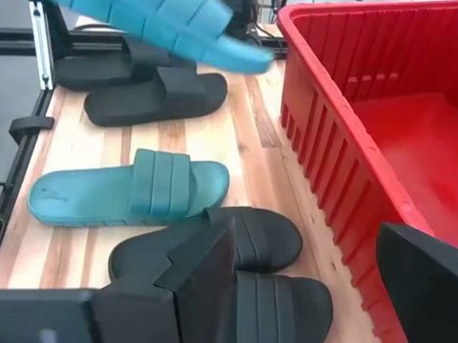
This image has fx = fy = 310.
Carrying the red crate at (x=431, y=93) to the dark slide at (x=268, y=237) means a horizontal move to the left in the frame.
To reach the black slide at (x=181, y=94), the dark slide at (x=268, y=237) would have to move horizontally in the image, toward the left.
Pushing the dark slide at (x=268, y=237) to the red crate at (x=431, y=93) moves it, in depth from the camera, farther
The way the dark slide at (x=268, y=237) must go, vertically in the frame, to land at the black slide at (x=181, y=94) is up.
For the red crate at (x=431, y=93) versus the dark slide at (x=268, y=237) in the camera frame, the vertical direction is up.
